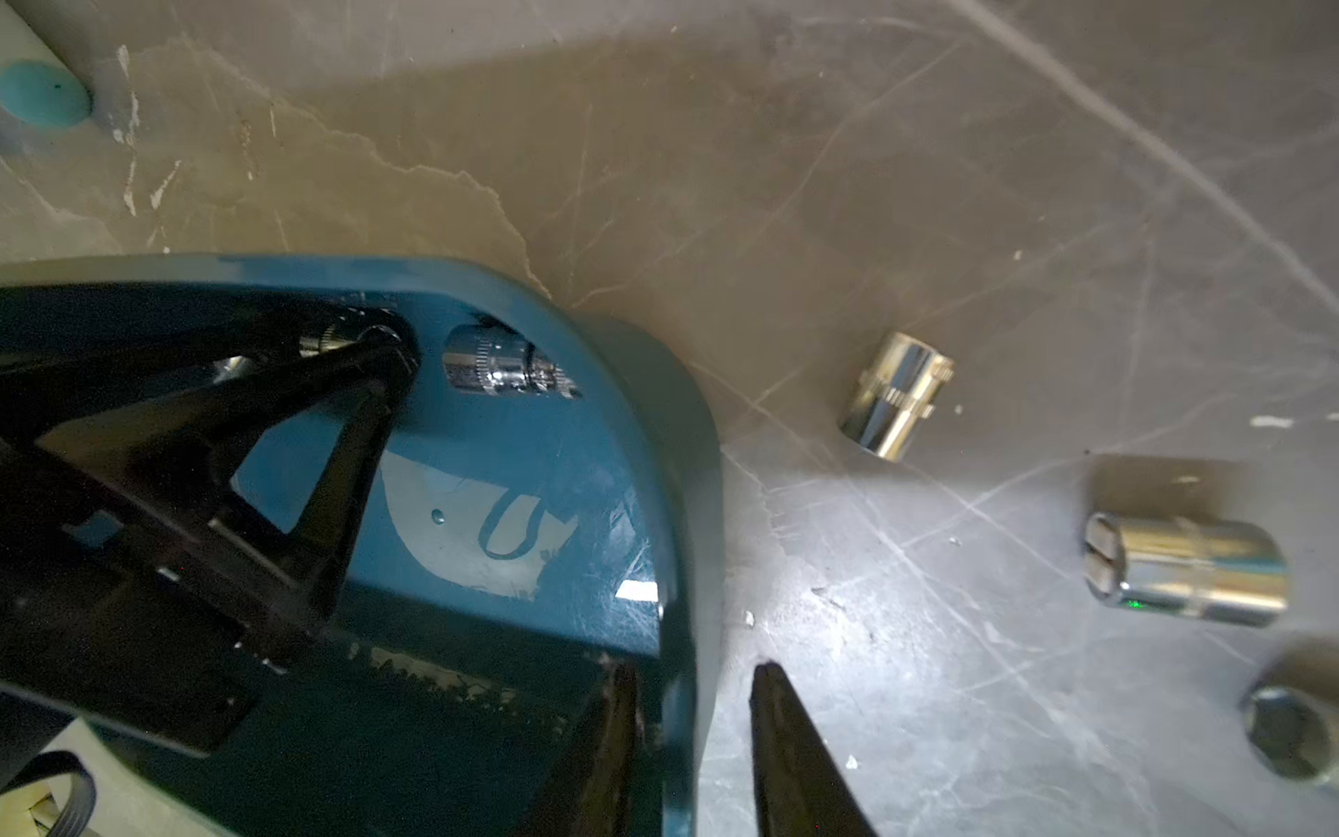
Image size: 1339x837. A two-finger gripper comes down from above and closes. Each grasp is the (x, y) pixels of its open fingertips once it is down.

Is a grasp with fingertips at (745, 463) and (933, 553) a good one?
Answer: No

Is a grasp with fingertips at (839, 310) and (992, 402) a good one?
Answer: Yes

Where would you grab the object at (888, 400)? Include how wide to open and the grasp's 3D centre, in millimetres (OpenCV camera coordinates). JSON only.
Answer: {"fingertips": [[819, 351], [964, 431]], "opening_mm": 39, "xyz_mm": [53, -7, 118]}

